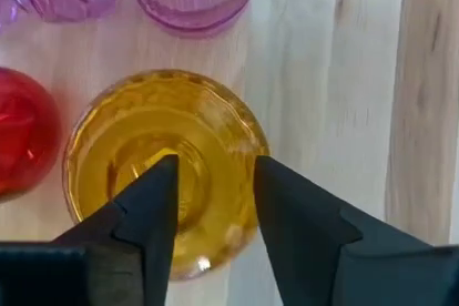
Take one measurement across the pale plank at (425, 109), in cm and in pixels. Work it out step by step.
Real size ≈ 4.2 cm
Endpoints: (394, 107), (458, 113)
Apparent size = √((458 - 394)² + (113 - 107)²) = 64 px
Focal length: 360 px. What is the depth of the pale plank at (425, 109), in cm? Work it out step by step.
Depth = focal length · real size / apparent size = 360 · 4.2 / 64 = 23.6 cm
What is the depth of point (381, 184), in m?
0.235
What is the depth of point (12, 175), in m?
0.162
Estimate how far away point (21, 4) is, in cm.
16.5
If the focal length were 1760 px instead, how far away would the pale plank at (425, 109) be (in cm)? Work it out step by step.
Depth = focal length · real size / apparent size = 1760 · 4.2 / 64 = 115.5 cm
